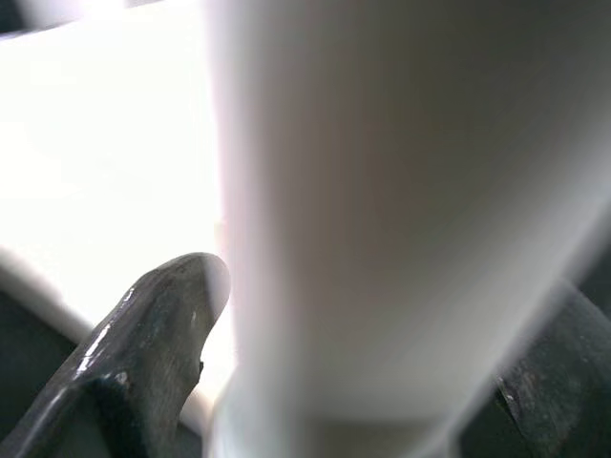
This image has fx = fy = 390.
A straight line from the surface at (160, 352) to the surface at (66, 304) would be 11.7 centimetres long.
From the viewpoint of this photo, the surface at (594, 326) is 6.1 centimetres away.
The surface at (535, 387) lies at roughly 6.5 centimetres from the camera.
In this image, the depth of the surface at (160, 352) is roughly 6.5 centimetres.
